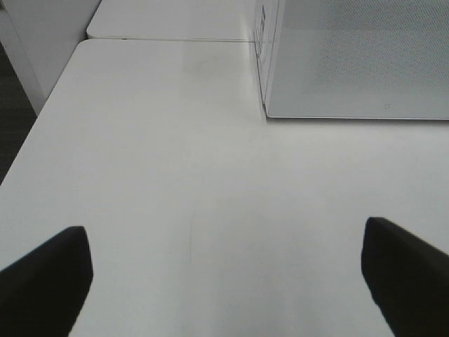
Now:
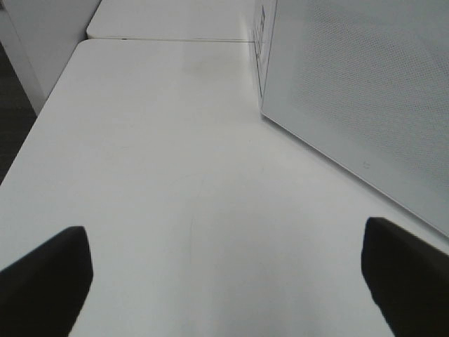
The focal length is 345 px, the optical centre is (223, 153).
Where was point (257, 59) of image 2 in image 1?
[257, 59]
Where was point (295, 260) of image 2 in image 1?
[296, 261]
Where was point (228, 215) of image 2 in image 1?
[229, 216]
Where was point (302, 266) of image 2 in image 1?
[303, 266]
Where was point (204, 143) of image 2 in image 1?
[205, 143]
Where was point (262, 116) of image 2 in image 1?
[266, 116]
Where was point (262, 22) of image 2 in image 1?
[263, 22]
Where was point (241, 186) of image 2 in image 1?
[242, 186]
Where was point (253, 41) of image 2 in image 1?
[253, 40]
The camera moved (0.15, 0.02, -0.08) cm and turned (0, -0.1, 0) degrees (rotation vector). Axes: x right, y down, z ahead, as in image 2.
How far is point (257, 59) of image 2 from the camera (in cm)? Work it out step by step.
Same point in image 1: (257, 59)
Lens distortion: small
Without the rotation = (257, 59) rotated by (0, 0.1, 0) degrees = (258, 59)
Parallax in x = 258 - 257 = 1 px, too small to triangulate
Depth by eye ≈ 62.9 cm
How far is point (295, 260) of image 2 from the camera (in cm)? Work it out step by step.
Same point in image 1: (296, 261)
Lens distortion: small
Without the rotation = (296, 261) rotated by (0, 0.1, 0) degrees = (297, 261)
Parallax in x = 297 - 295 = 2 px, too small to triangulate
Depth by eye ≈ 38.1 cm
